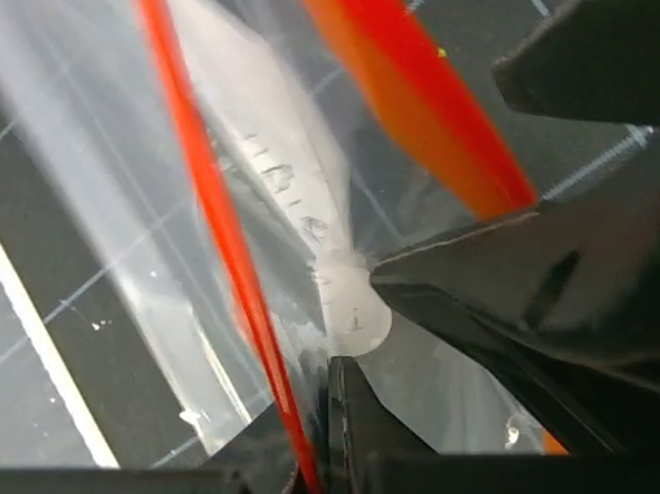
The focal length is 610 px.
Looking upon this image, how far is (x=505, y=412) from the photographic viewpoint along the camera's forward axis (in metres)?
0.270

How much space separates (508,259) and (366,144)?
0.215 m

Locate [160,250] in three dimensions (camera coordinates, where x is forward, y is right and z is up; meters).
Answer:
(0.337, -0.093, -0.002)

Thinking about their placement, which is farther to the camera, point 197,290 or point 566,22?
point 197,290

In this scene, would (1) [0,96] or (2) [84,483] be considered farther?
(1) [0,96]

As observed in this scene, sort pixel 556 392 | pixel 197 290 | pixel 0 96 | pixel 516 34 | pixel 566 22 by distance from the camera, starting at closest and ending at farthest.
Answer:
1. pixel 556 392
2. pixel 566 22
3. pixel 516 34
4. pixel 197 290
5. pixel 0 96

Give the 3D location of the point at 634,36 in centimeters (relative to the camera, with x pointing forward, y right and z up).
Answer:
(10.7, 5.3, 3.7)

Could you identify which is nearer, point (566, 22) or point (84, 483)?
point (84, 483)

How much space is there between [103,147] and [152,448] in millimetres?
171

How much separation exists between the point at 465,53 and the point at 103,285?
0.229 metres

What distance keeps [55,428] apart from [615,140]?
13.32 inches

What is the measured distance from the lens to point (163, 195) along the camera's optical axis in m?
0.335

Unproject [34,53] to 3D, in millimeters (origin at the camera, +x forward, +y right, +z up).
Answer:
(362, -171, 112)

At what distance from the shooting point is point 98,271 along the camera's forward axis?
0.347 meters

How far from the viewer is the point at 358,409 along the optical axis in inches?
4.10

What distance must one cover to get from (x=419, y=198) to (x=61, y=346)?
0.745ft

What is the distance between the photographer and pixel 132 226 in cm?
34.1

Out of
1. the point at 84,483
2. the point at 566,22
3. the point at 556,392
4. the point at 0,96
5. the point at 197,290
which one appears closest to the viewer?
the point at 84,483

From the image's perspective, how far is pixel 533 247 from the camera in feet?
0.237

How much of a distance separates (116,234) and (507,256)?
301mm

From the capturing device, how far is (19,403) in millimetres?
366

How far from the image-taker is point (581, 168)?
0.261 meters

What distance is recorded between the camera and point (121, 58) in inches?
13.36
